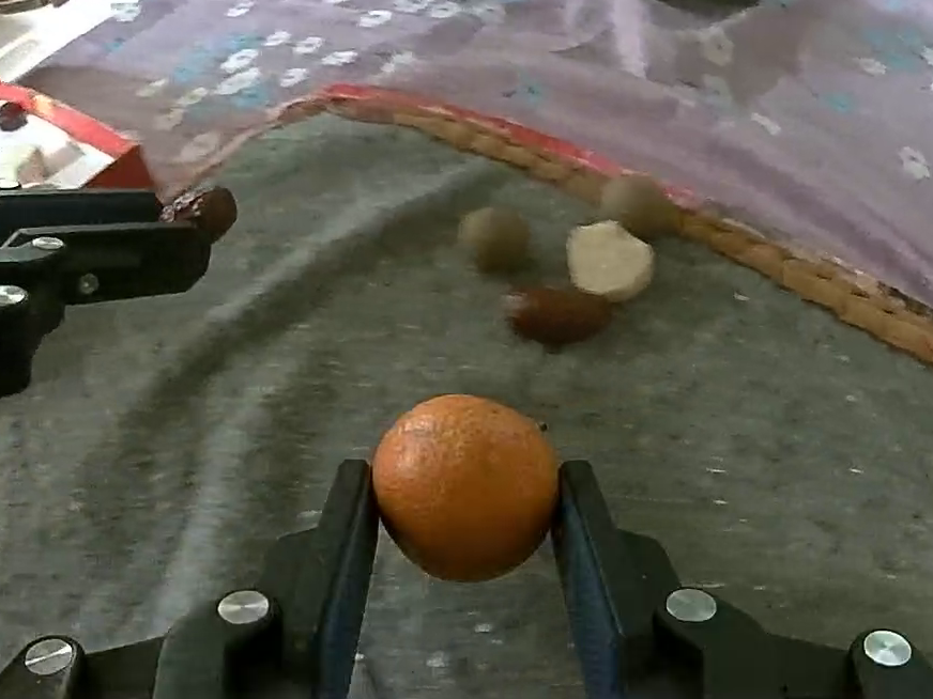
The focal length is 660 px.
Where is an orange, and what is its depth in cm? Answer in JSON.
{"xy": [467, 474], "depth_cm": 10.3}
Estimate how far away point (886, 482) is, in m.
0.153
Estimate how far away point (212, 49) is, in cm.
38.4
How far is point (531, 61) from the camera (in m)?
0.292
